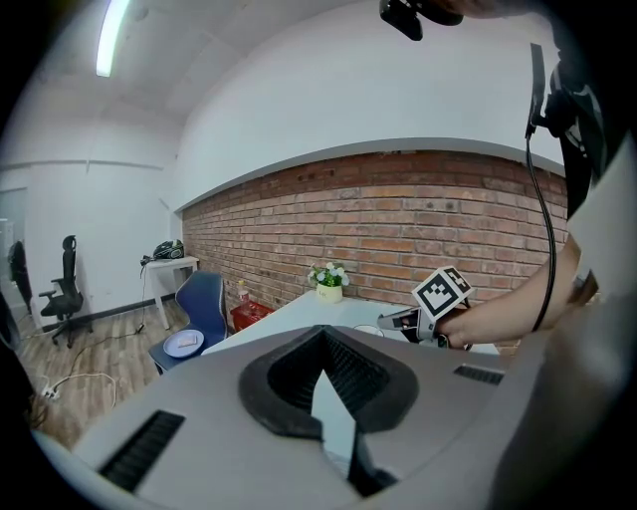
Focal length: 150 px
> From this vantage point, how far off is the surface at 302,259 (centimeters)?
Approx. 83.4 cm
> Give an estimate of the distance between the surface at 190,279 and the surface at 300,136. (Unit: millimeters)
Approx. 1088 mm
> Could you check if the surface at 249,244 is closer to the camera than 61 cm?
No
